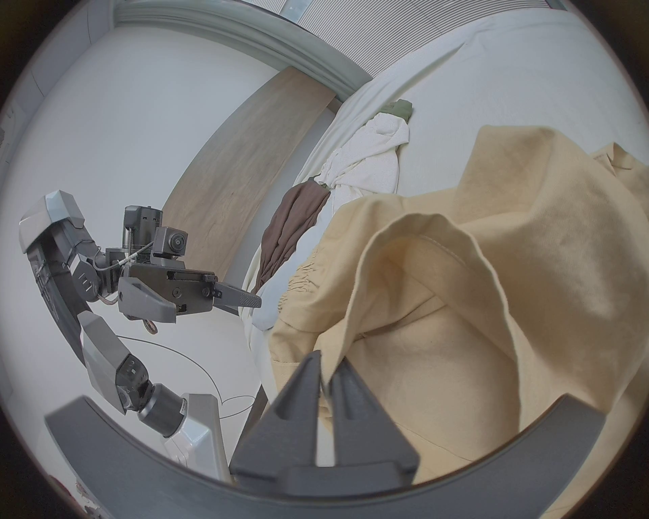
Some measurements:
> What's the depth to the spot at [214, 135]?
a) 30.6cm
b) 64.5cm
b)
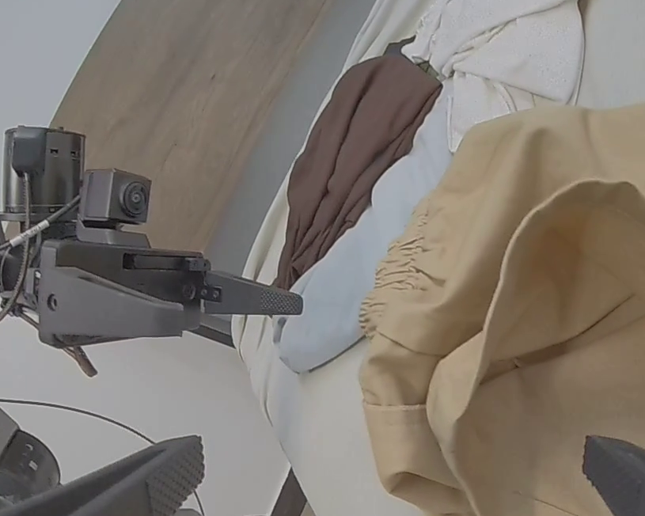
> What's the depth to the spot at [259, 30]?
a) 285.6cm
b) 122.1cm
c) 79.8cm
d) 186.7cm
c)
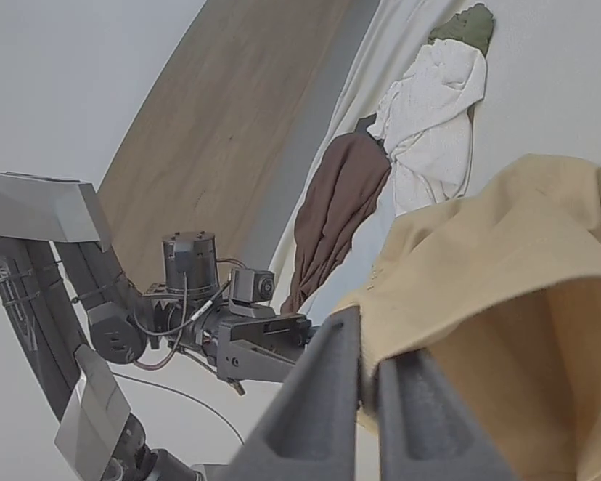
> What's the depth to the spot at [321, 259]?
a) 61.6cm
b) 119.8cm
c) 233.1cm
a)
